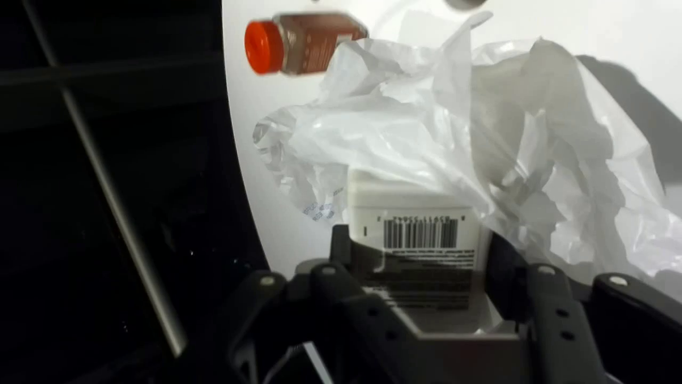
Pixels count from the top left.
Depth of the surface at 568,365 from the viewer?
76 mm
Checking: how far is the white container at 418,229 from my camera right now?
143 mm
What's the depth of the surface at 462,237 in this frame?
142 mm
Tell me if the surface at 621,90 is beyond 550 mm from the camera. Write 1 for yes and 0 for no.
0
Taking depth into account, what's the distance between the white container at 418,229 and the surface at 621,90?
171 mm
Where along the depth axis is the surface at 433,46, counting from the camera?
321 mm
